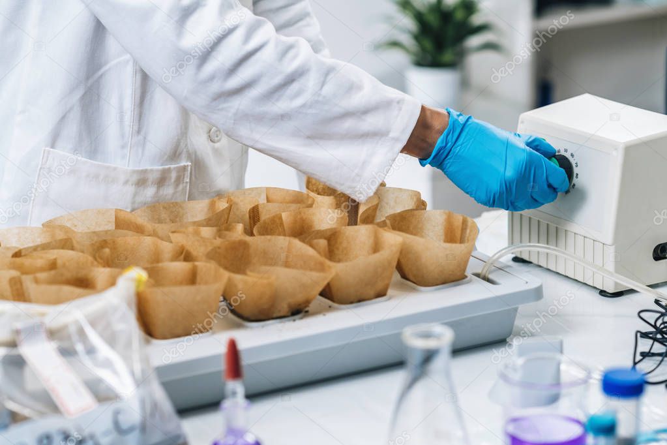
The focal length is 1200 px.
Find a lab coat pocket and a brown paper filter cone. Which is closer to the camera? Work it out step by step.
Lab coat pocket: at (100, 185), depth ≈ 128.9 cm
Brown paper filter cone: at (271, 275), depth ≈ 104.8 cm
Compare the depths: 104.8 < 128.9
Closer to the camera: brown paper filter cone
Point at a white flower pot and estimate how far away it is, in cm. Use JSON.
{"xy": [434, 86], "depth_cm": 270.0}
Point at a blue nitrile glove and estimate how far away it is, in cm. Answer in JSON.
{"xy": [497, 164], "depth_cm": 125.5}
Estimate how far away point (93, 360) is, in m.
0.912
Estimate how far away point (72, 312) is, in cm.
91.5
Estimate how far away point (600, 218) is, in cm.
122.6
